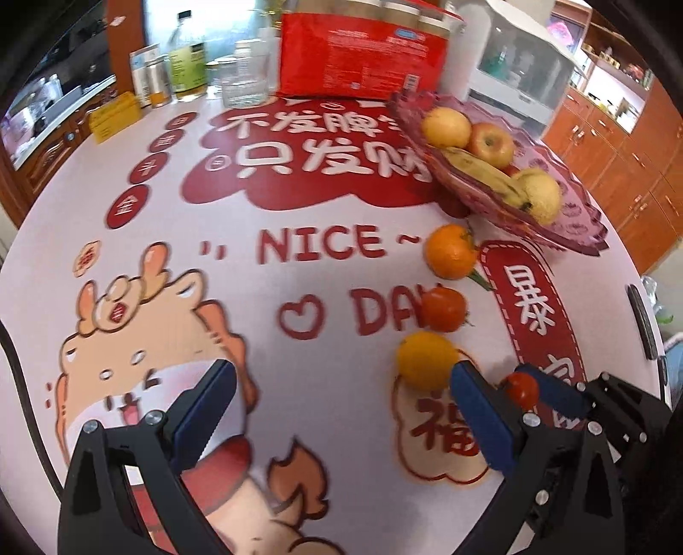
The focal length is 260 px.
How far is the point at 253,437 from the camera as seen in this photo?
0.390 feet

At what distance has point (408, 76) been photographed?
1.053ft

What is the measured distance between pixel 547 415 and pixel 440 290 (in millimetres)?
138

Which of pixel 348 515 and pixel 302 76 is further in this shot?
pixel 302 76

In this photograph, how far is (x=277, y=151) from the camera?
9.68 inches

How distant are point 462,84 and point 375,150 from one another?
0.291m

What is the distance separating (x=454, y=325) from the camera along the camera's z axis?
15.0 cm

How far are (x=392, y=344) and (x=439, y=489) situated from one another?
97 mm

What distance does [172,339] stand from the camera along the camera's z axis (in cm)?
13.8

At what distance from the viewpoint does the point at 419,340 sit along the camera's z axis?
13.3 cm

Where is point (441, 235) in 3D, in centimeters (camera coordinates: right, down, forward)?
(7.0, -3.7, 16.8)

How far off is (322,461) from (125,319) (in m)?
0.159

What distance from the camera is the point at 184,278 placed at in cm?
16.0

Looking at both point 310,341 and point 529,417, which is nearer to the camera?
point 529,417

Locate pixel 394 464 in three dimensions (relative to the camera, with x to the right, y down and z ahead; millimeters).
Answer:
(30, 97, 119)

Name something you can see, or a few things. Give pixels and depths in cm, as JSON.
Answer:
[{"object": "yellow-orange fruit", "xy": [427, 361], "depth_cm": 12.6}]

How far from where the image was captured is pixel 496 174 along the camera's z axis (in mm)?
152

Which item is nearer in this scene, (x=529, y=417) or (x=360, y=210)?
(x=529, y=417)
